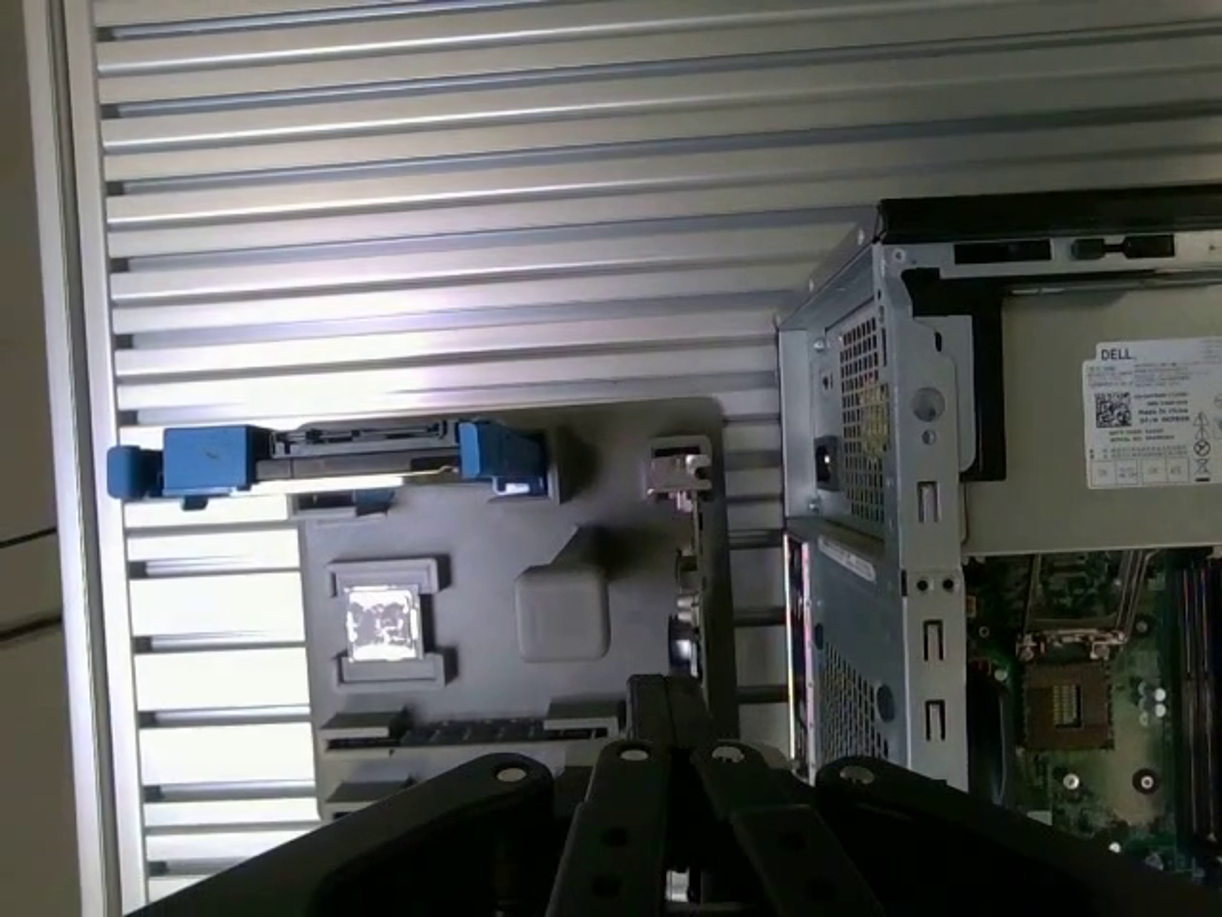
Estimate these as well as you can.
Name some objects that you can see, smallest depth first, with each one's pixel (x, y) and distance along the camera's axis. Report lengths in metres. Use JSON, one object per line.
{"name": "blue and black bracket", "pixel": [193, 467], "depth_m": 0.227}
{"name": "green motherboard", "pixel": [1077, 682], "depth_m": 0.357}

